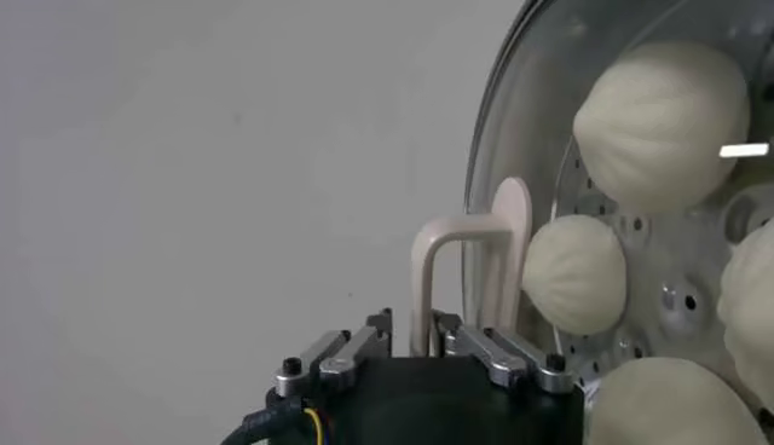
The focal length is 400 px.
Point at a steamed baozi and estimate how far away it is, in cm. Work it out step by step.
Location: (573, 284)
Opposite edges: (574, 215), (574, 333)
Span in the image = 333 - 215 = 118 px
True span: about 7.5 cm
Distance = focal length * true span / span in the image = 400 * 7.5 / 118 = 25.4 cm
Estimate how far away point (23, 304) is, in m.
0.50
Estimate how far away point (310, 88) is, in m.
0.50
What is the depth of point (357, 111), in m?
0.51
